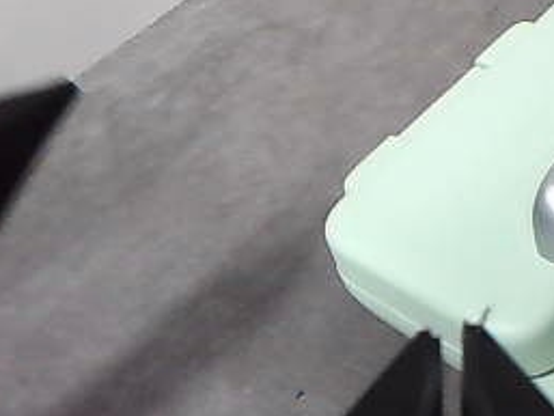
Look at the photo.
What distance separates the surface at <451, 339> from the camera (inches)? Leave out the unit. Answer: 19.2
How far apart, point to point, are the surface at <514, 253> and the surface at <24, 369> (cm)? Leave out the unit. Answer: 37.5
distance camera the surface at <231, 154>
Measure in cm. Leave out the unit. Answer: 78.7
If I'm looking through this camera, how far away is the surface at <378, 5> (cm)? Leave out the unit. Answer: 86.0
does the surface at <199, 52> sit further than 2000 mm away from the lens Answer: Nope
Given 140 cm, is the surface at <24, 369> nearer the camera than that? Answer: Yep
